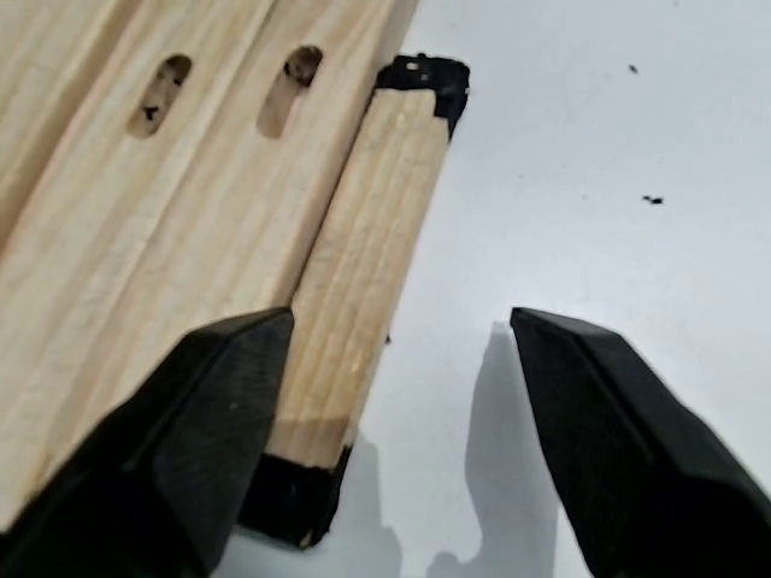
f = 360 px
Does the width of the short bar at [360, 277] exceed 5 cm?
nope

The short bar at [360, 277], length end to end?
15.6 cm

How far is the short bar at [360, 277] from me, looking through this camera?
10.6 cm

